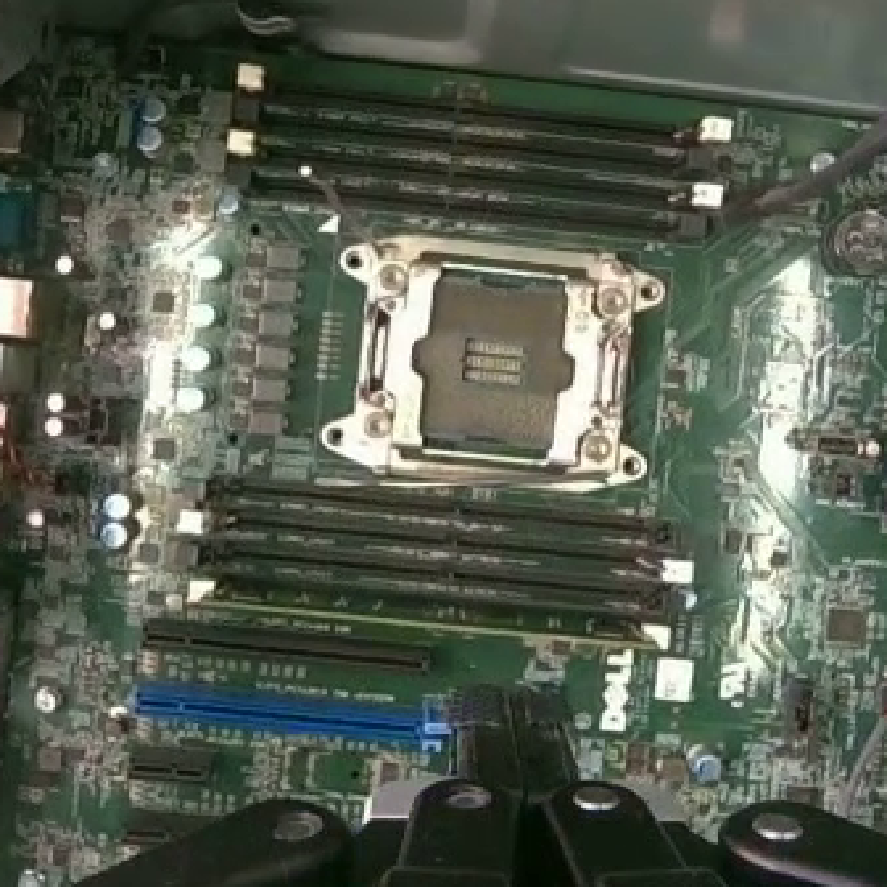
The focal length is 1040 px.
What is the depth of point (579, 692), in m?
0.332
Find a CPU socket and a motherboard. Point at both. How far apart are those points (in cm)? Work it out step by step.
CPU socket: at (494, 344), depth ≈ 32.9 cm
Motherboard: at (413, 386), depth ≈ 32.7 cm
Offset in the image plane ≈ 2.9 cm
Depth offset = 32.9 - 32.7 = 0.2 cm
Straight-line distance = √(offset in the image plane² + depth offset²) = √(2.9² + 0.2²) = 2.9 cm
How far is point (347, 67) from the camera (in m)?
0.331
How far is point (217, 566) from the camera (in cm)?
32.3
